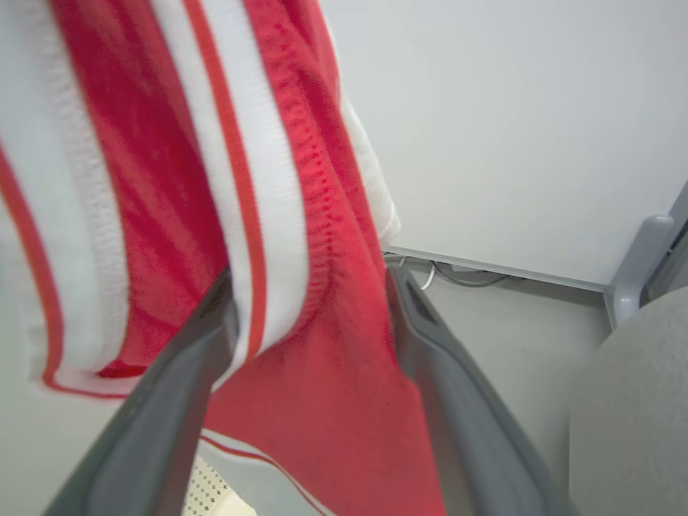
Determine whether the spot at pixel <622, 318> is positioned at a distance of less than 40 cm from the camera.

no

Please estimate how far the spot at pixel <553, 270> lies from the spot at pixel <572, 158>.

approx 22.8 cm

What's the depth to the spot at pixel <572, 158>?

It's 54.3 cm away.

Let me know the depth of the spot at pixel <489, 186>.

Its depth is about 61.9 cm.

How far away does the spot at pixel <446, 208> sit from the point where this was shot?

67.4 cm, roughly.

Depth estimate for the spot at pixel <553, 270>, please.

I'd estimate 68.1 cm.

